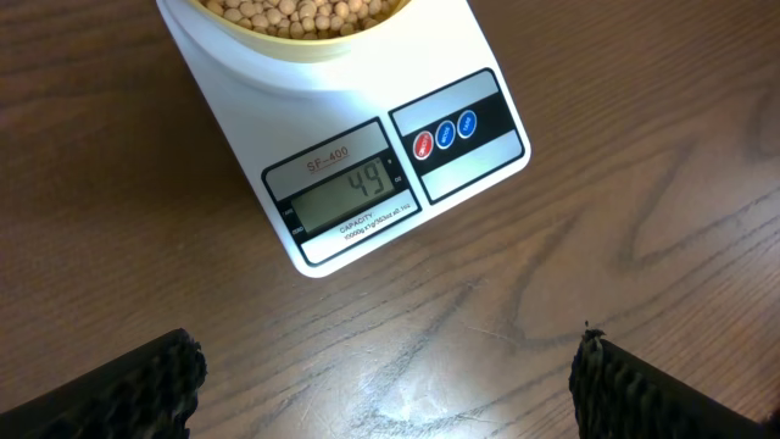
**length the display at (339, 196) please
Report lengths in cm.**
5.0 centimeters

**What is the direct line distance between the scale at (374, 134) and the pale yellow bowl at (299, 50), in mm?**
58 millimeters

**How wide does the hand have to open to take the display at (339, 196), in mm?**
20 millimeters

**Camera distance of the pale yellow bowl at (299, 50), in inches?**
6.5 inches

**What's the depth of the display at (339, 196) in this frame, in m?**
0.204 meters

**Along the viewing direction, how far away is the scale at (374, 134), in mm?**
207 millimeters

